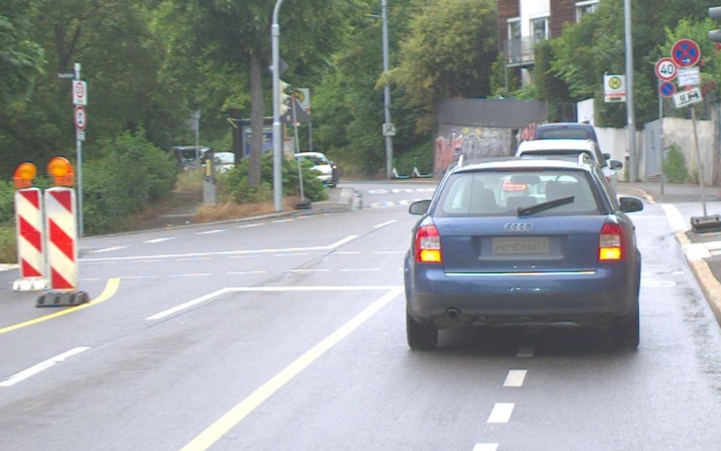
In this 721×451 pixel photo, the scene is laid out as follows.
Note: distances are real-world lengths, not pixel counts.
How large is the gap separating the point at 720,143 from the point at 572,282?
5486 centimetres

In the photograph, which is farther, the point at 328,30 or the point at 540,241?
the point at 328,30

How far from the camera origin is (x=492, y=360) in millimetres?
16904

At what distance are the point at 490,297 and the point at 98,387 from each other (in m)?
2.81

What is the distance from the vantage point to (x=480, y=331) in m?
16.5

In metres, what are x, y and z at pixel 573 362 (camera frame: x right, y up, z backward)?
(1.52, -0.97, -16.79)

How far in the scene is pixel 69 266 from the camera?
90.0ft

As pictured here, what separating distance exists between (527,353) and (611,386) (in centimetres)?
198

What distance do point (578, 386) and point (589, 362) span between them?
156 centimetres

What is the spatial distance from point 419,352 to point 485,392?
288 centimetres

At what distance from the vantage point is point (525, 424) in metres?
13.3

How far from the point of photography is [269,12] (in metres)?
59.6

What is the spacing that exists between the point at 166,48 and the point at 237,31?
2.41 m

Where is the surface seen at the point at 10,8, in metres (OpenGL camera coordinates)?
(-5.19, 3.19, -34.88)

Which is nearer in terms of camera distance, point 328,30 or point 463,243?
point 463,243

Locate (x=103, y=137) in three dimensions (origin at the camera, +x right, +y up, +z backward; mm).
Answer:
(-6182, 2114, -56742)

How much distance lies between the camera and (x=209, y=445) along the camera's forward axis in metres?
12.1

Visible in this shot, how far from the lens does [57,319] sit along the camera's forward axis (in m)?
22.0

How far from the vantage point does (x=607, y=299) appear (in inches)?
640

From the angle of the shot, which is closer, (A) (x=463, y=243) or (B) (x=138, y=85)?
(A) (x=463, y=243)

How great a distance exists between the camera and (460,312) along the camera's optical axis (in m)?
16.4
